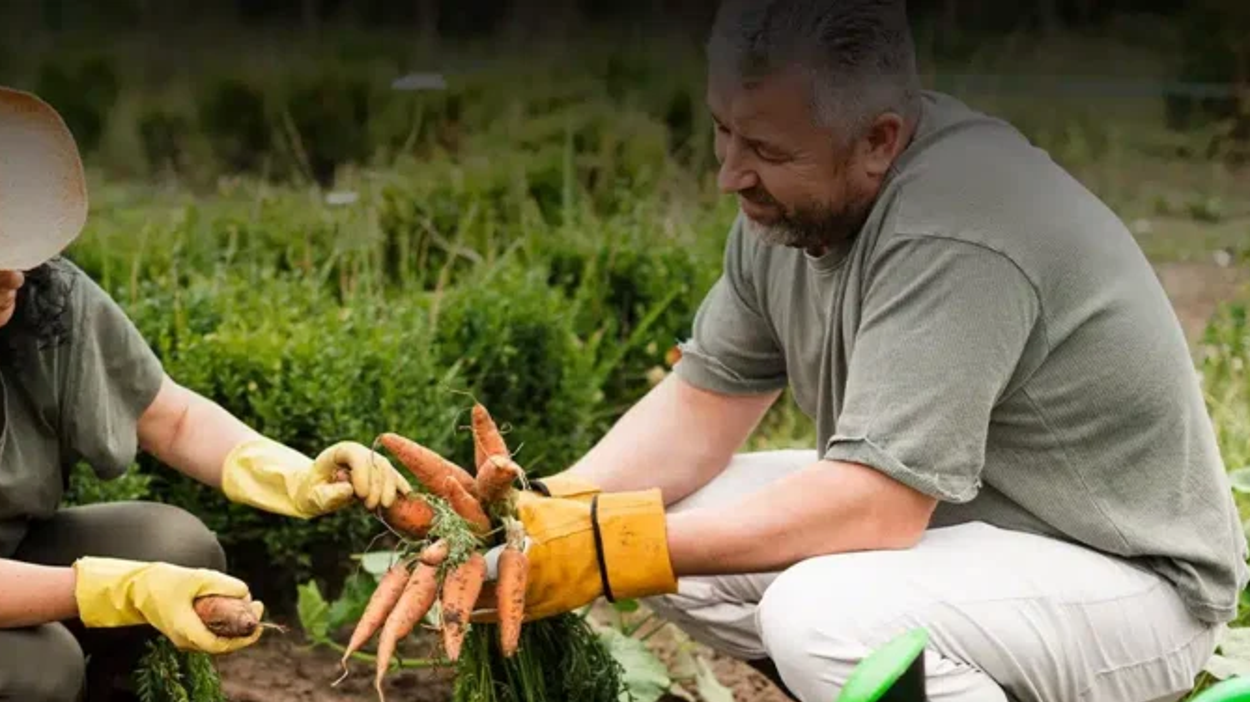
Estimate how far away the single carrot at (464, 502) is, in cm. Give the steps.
Endpoints: (438, 479), (491, 534)
Real size ≈ 11.8 cm
Size in pixels = sqrt((491 - 438)^2 + (534 - 479)^2) = 76 px
Focal length ≈ 1840 px
Depth = focal length * real size / size in pixels = 1840 * 11.8 / 76 = 285.7 cm
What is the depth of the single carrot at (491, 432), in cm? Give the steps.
Endpoints: (475, 402), (492, 457)
Real size ≈ 9.3 cm
Size in pixels = sqrt((492 - 475)^2 + (457 - 402)^2) = 58 px
Depth = focal length * real size / size in pixels = 1840 * 9.3 / 58 = 295.0 cm
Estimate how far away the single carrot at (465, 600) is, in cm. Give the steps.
Endpoints: (482, 555), (446, 658)
Real size ≈ 15.8 cm
Size in pixels = sqrt((482 - 446)^2 + (658 - 555)^2) = 109 px
Depth = focal length * real size / size in pixels = 1840 * 15.8 / 109 = 266.7 cm
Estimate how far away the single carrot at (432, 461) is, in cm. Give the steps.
Endpoints: (379, 436), (469, 490)
Real size ≈ 16.3 cm
Size in pixels = sqrt((469 - 379)^2 + (490 - 436)^2) = 105 px
Depth = focal length * real size / size in pixels = 1840 * 16.3 / 105 = 285.6 cm
